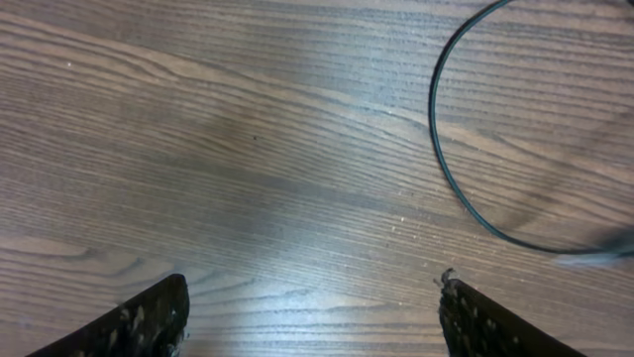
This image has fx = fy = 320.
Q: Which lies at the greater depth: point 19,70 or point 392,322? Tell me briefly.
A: I'd go with point 392,322.
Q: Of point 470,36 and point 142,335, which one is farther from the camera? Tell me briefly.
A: Point 470,36 is deeper.
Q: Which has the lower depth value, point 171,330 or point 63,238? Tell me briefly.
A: The closer one is point 171,330.
